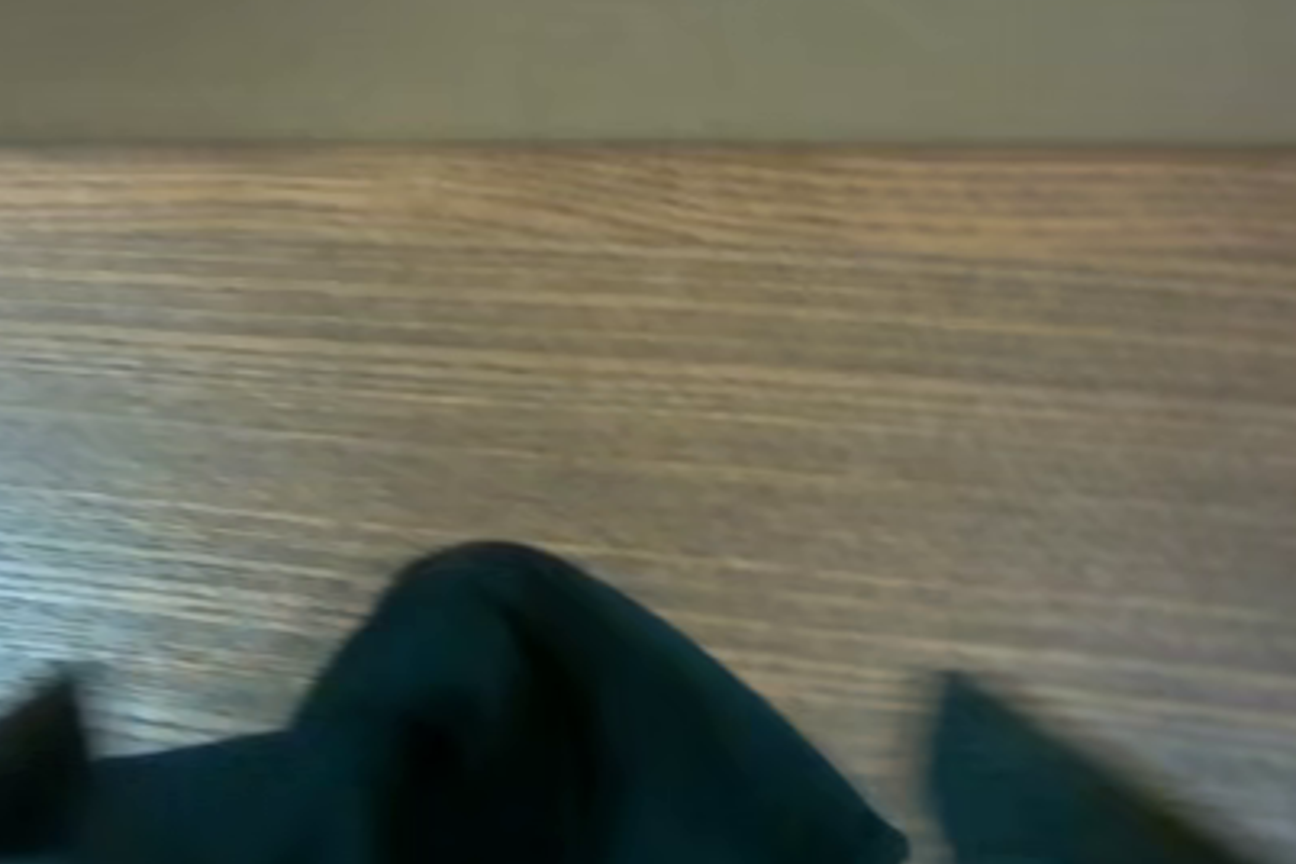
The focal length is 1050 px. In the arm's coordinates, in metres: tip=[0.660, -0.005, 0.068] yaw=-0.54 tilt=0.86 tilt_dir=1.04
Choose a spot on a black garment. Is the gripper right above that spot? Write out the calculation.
Black garment: pixel (527, 765)
Going straight down, the gripper lands at: (540, 752)
Error right in the picture ≈ -0.003 m
Error up in the picture ≈ -0.002 m
Picture right, in the arm's axes = (cos(yaw), sin(yaw)) = (cos(-0.54), sin(-0.54)) = (0.858, -0.514)
Picture up, in the arm's axes = (-sin(yaw), cos(yaw)) = (0.514, 0.858)
Move = error right × picture right + error up × picture up = -0.003 × (0.858, -0.514) + (-0.002) × (0.514, 0.858) = (-0.004, 0.000) m
Goal = tip + move = (0.660, -0.005) + (-0.004, 0.000) = (0.656, -0.005) m
Length of the move = √((-0.004)² + 0.000²) = 0.004 m
Lined up (within 0.02 m)? 0.004 < 0.02, so yes
